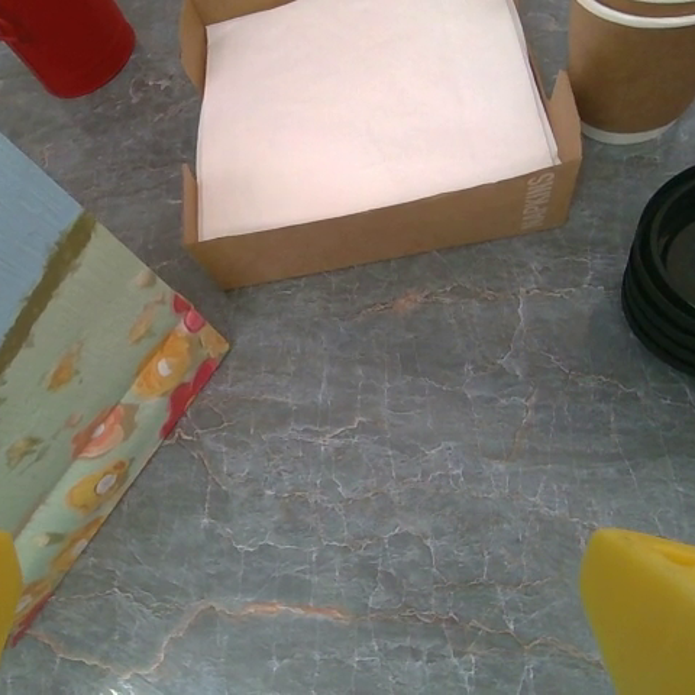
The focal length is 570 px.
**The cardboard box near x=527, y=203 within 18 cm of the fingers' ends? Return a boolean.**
false

